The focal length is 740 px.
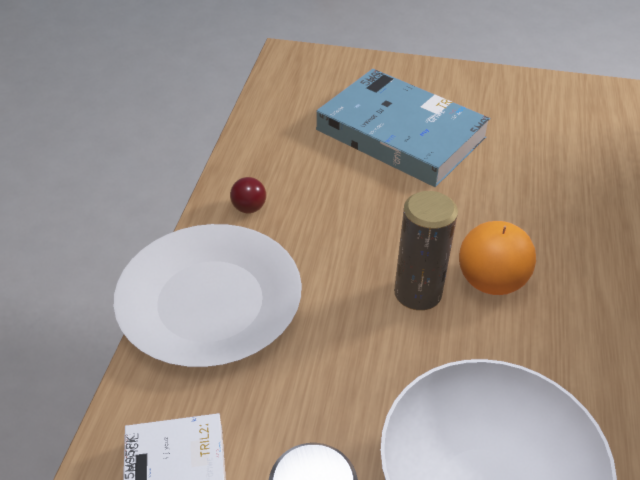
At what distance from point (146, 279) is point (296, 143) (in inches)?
11.97

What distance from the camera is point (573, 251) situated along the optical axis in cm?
87.5

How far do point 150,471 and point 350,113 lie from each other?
0.55 m

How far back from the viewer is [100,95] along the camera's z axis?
2141 mm

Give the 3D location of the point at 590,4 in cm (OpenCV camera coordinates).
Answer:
(92.0, -80.1, 253.0)

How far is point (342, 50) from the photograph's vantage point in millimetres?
1181

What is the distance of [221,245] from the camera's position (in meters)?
0.86

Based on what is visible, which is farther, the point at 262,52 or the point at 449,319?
the point at 262,52

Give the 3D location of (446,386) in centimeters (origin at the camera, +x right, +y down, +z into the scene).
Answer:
(11.8, 13.7, 69.3)

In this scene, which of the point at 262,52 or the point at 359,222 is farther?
the point at 262,52

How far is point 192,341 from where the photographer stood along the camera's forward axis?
0.78 m

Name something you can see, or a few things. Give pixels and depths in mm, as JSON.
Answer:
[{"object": "can", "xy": [424, 249], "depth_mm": 738}, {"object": "ball", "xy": [248, 195], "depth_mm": 886}]

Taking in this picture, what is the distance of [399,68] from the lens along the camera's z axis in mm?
1146

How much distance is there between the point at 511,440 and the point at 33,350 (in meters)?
1.12

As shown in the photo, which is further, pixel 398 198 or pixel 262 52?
pixel 262 52

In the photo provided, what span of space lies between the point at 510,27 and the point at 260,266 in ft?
6.12

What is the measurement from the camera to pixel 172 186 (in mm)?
1867

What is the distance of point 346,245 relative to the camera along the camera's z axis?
0.88 metres
